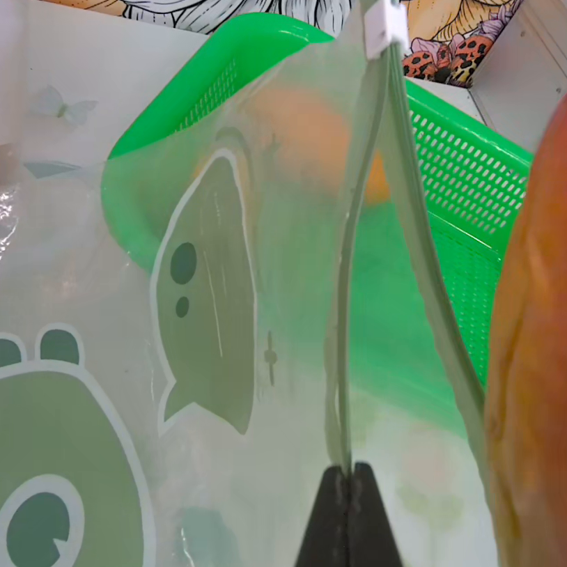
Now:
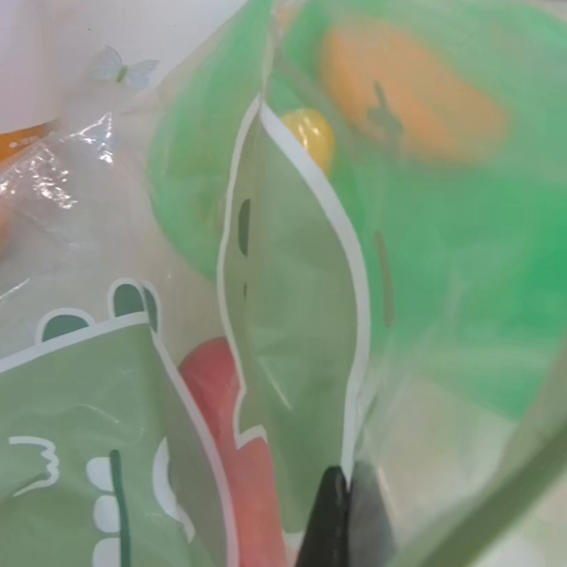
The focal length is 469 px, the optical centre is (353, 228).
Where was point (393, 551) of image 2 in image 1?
moved
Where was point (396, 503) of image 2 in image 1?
moved
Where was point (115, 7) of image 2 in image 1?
[57, 52]
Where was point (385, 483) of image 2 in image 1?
moved
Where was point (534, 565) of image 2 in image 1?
[420, 535]
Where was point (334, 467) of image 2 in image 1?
moved
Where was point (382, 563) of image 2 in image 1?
moved
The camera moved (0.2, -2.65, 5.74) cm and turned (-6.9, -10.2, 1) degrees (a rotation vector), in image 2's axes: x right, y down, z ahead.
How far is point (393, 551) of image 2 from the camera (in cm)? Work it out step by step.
In image 1: it moved, so can't triangulate
Depth by eye ≈ 7.1 cm
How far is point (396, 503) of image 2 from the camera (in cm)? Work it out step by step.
In image 1: it moved, so can't triangulate
Depth by eye ≈ 8.0 cm
